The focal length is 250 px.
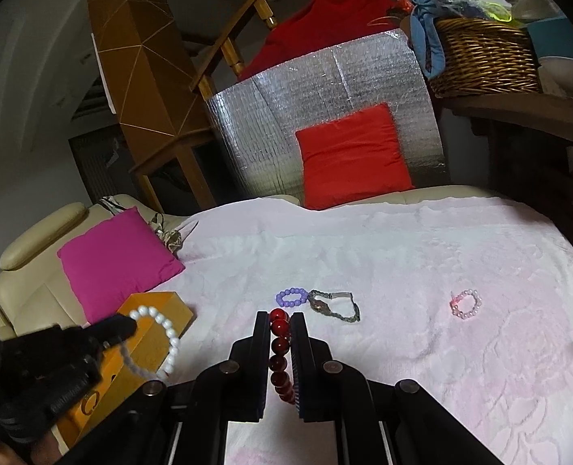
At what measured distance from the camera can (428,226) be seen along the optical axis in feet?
1.462

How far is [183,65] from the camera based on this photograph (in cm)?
107.6

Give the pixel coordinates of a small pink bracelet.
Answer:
(466,303)

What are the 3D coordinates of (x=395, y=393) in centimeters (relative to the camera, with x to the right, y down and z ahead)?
(3.5, 4.9, 6.1)

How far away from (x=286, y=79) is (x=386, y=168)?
57.5 cm

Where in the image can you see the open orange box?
[159, 306]

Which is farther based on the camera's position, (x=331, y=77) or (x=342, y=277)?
(x=331, y=77)

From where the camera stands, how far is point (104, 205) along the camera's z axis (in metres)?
1.018

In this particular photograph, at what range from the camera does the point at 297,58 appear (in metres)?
0.871

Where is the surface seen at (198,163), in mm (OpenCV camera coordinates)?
(-415, -336, 1107)

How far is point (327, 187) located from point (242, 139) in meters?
0.542

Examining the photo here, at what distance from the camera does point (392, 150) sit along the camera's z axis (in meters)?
0.813

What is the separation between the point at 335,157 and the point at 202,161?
0.638m

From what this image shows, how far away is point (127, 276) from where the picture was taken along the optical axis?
655mm

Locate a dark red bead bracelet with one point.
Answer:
[280,347]

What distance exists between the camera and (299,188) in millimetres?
1193

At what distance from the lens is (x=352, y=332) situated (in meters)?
0.291

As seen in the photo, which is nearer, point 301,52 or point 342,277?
point 342,277

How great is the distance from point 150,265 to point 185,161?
57.9cm

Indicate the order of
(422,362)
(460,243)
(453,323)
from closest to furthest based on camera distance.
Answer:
1. (422,362)
2. (453,323)
3. (460,243)
